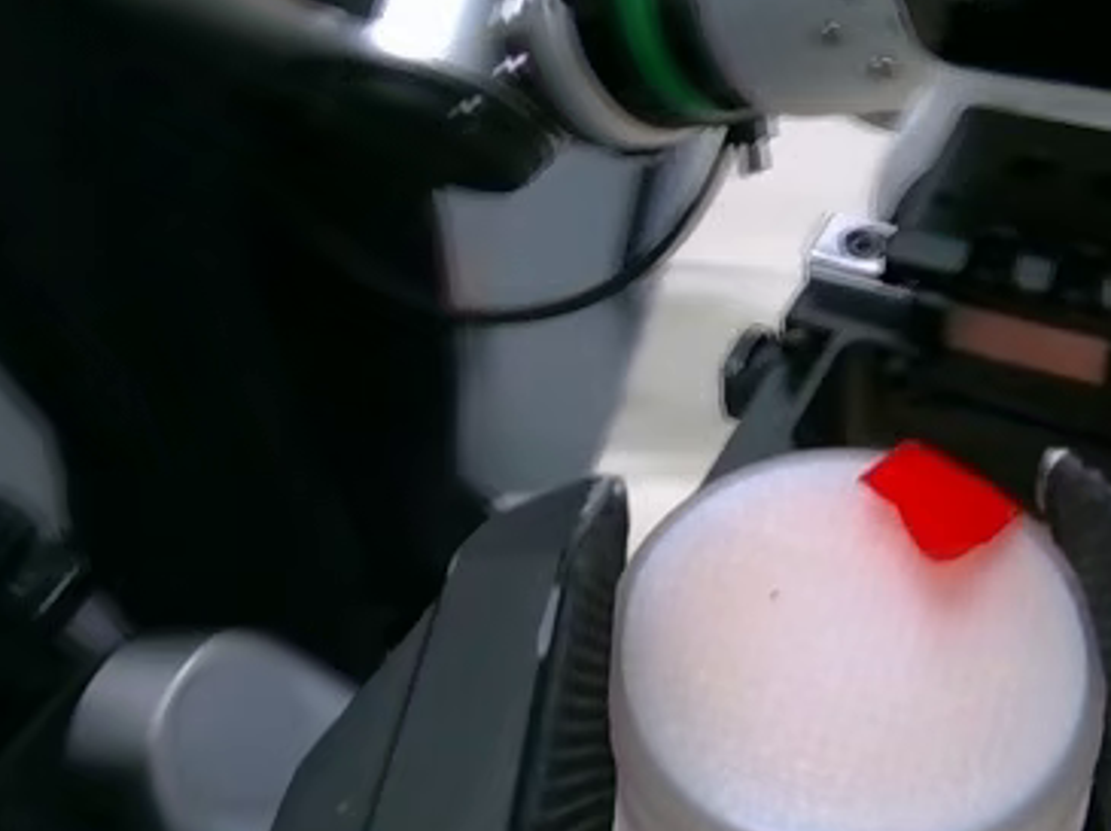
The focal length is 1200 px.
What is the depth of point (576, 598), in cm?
8.0
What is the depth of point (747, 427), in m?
0.141
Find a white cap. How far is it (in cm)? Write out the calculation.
Pixel: (856, 722)
Edge pixels: (613, 730), (1100, 730)
Size in the image = 1100 − 613 = 487 px
Actual size ≈ 3.5 cm
Distance = focal length × actual size / size in the image = 1200 × 3.5 / 487 = 8.6 cm
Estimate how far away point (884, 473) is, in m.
0.101
